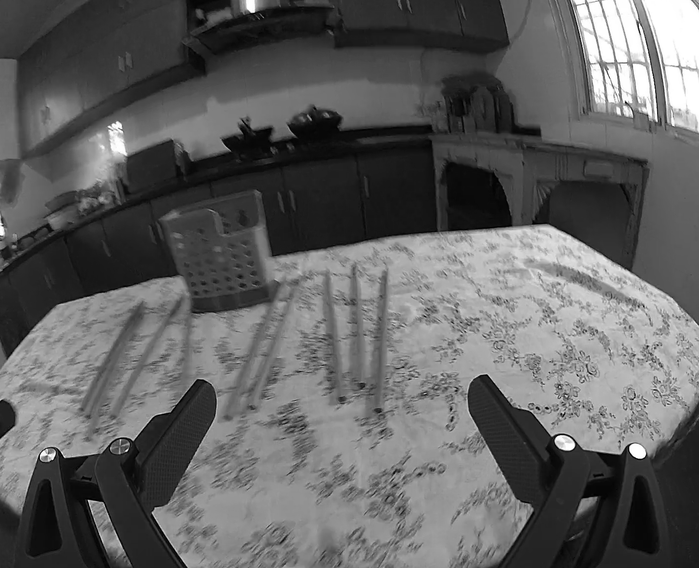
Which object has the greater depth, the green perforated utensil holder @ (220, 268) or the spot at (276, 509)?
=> the green perforated utensil holder @ (220, 268)
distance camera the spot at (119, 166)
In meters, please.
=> 1.59 meters
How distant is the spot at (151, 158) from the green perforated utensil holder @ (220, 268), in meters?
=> 1.91 meters
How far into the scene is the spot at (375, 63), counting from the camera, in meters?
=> 1.62 meters
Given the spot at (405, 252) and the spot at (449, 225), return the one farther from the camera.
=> the spot at (449, 225)
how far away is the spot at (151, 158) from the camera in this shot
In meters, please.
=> 1.61 meters
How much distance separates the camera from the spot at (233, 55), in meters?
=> 1.46 meters
